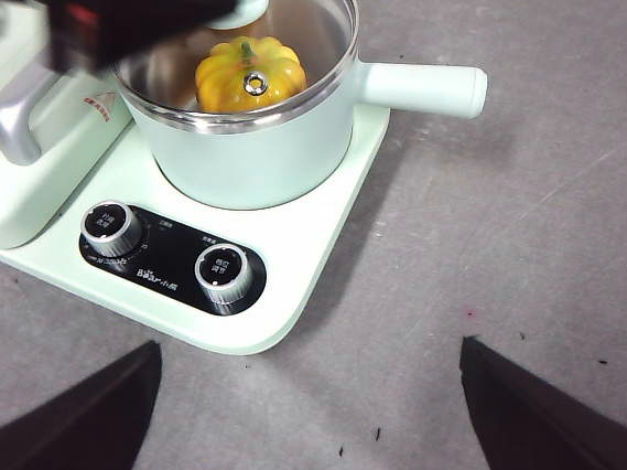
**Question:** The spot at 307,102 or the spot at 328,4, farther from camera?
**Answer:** The spot at 328,4

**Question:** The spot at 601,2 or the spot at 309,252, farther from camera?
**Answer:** The spot at 601,2

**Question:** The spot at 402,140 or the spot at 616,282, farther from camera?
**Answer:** The spot at 402,140

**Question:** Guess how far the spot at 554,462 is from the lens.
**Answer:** 82 millimeters

